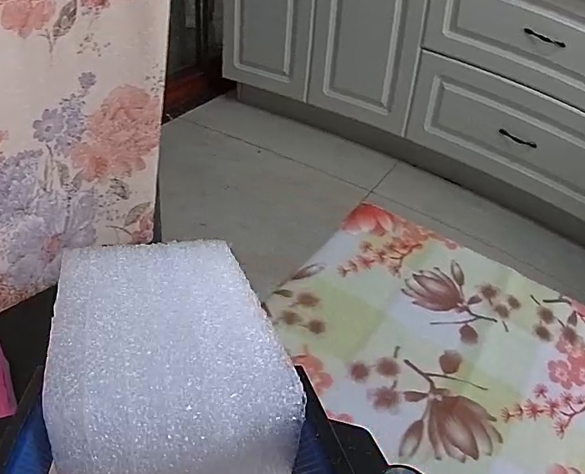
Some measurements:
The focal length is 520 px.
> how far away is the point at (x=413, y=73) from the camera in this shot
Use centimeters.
about 155.3 cm
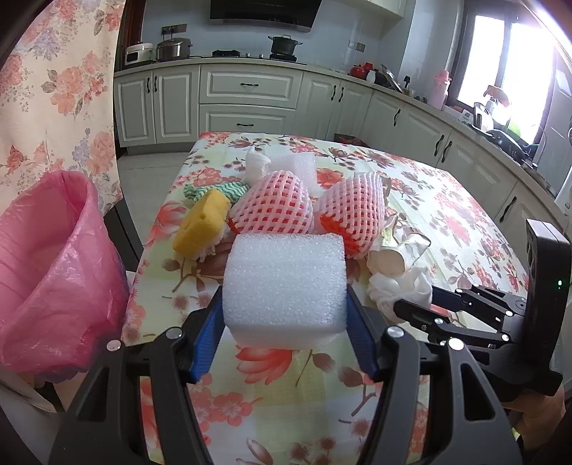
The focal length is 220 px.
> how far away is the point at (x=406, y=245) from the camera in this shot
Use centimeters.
about 20.7 cm
